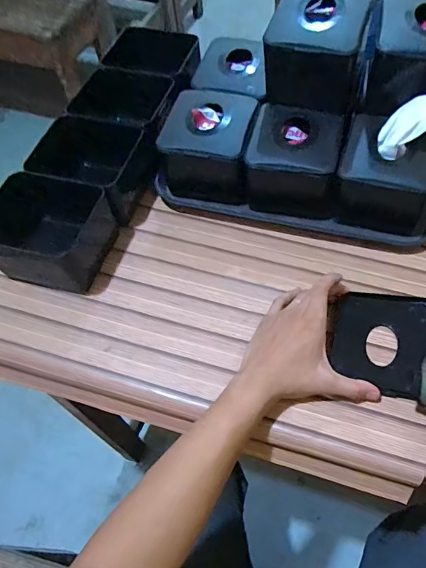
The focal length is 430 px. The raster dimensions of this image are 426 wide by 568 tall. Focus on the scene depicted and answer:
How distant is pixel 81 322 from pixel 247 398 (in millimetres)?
242

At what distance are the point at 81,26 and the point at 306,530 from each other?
174.0cm

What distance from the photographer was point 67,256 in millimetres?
581

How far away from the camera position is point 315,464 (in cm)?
46.2

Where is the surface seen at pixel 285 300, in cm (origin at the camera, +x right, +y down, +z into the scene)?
(9.0, 2.4, 52.0)

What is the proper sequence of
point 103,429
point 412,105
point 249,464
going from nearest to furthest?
point 412,105
point 103,429
point 249,464

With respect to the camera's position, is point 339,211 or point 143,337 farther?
point 339,211

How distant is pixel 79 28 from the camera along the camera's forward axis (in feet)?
5.40

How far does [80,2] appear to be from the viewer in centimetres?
162.2

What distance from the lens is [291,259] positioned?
0.61 meters

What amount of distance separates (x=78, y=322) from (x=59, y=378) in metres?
0.07

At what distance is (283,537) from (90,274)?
82.9 centimetres

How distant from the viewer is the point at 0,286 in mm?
577

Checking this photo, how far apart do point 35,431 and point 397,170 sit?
1196mm

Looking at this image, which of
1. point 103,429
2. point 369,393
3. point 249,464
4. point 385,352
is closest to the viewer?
point 369,393

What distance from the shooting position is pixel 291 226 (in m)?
0.63

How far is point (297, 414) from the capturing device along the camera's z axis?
0.45 metres

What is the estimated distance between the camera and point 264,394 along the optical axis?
42.2 centimetres

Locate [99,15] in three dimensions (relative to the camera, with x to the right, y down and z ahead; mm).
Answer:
(-390, -936, 1781)

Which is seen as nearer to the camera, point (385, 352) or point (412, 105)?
point (385, 352)

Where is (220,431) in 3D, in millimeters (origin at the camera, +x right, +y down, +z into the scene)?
(7, 147, 402)

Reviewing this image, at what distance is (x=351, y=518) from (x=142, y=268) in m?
0.84

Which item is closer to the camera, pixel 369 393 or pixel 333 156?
pixel 369 393
